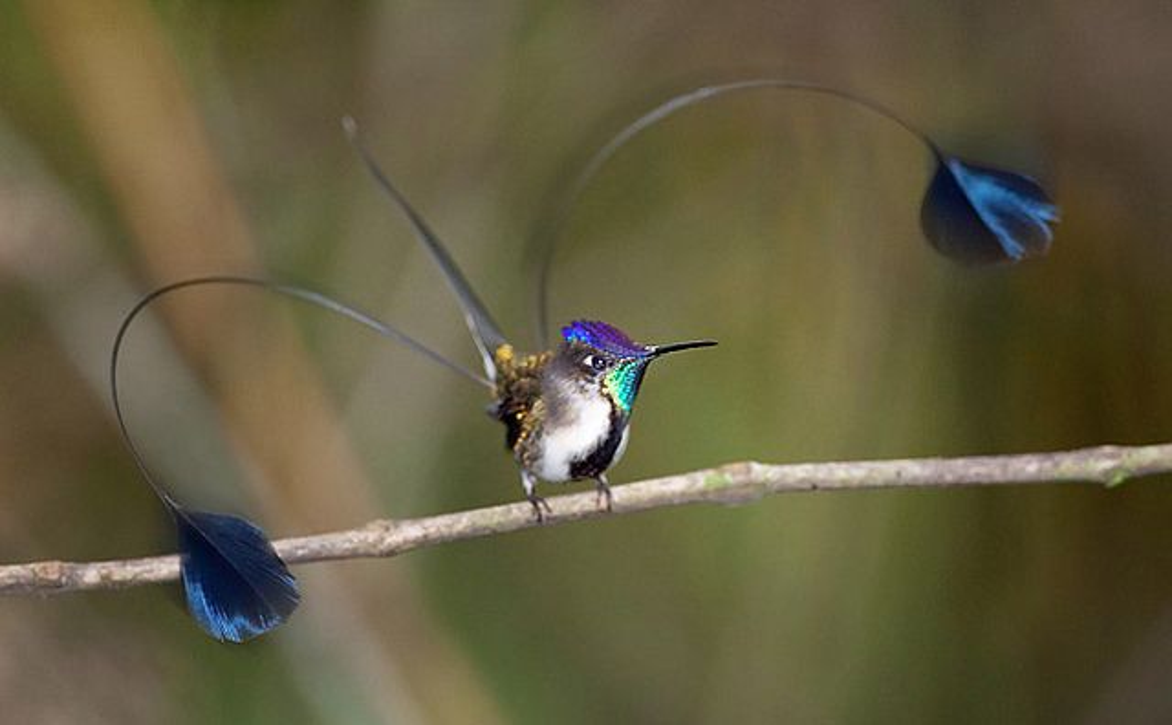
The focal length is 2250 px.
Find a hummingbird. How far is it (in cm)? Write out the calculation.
Pixel: (557, 379)
Edges: (176, 526), (1019, 174)
Size in pixels = sqrt((1019 - 176)^2 + (526 - 174)^2) = 914 px
Physical size ≈ 19.0 cm
Depth = focal length * physical size / size in pixels = 2250 * 19.0 / 914 = 46.8 cm
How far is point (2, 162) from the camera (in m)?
0.701
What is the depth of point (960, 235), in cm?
46.6
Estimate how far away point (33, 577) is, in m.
0.460
